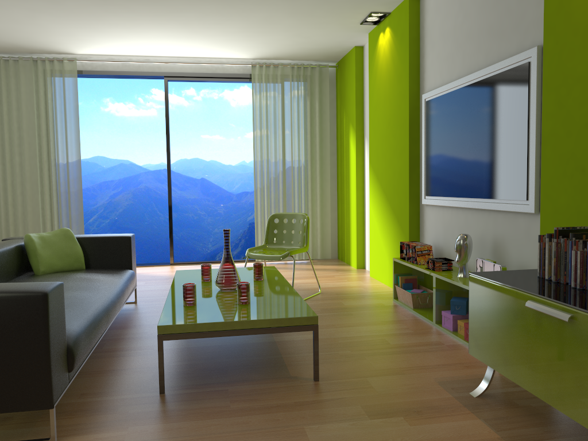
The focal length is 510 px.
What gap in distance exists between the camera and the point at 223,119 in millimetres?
12693

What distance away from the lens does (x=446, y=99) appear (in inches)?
154

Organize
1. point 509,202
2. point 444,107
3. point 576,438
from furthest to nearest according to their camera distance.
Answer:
point 444,107
point 509,202
point 576,438

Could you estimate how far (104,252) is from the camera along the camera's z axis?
13.9ft

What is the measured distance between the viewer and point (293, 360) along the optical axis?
9.75ft

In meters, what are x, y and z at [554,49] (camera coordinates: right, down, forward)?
(1.33, -0.87, 2.59)

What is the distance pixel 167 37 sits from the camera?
5.50 m

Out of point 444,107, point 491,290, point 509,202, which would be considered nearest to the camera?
point 491,290

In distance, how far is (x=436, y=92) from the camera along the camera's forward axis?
4.07 metres

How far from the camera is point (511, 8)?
311cm

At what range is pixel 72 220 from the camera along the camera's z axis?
625 cm

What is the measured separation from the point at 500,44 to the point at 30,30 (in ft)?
14.8

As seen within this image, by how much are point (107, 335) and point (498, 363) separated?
2557 millimetres

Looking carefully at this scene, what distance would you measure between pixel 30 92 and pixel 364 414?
569 cm

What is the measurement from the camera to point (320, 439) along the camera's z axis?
2.05 m

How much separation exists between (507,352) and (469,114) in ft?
6.35

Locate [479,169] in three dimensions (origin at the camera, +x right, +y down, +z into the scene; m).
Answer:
(1.26, -0.35, 3.47)

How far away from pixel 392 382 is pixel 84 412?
1502 mm

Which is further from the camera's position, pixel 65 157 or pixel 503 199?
pixel 65 157

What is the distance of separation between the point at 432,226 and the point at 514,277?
196 centimetres

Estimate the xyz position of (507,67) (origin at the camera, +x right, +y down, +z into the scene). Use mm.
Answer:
(1314, -940, 3128)

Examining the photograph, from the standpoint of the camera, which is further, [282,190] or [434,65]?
[282,190]

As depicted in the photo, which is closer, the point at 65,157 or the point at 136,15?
the point at 136,15
